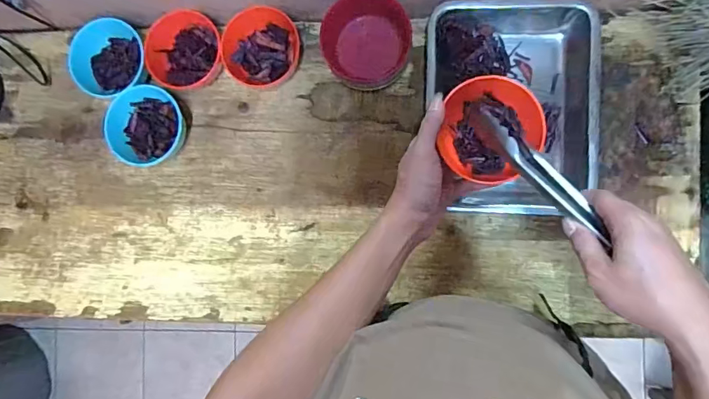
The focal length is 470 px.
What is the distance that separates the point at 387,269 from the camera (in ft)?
1.488

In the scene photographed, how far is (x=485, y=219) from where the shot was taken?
65.5 cm

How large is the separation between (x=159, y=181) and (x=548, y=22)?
601 mm

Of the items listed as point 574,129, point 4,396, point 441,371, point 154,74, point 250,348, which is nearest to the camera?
point 441,371

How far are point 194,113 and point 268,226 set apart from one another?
0.667ft

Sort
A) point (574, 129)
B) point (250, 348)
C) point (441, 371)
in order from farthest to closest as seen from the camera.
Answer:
point (574, 129) > point (250, 348) > point (441, 371)

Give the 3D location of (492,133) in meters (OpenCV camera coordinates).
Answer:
(0.138, -0.066, 0.472)

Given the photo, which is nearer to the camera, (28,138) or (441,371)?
(441,371)

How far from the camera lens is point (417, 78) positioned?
67.8cm

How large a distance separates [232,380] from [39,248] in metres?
0.522

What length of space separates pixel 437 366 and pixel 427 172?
189 millimetres

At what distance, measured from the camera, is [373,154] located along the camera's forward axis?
68.7 cm

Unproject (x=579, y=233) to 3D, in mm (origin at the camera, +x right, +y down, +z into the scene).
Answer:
(201, 31, 417)

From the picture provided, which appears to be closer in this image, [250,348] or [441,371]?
[441,371]

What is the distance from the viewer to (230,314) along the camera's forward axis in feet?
2.256

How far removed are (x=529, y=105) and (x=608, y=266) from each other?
7.50 inches

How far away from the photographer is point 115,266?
28.01 inches

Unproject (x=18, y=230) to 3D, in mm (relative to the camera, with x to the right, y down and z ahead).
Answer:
(-513, 47, 730)

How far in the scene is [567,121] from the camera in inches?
25.02

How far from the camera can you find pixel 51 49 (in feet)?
2.463

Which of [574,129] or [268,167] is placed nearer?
[574,129]

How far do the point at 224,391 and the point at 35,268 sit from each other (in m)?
0.522

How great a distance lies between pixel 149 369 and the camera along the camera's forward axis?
1516 millimetres
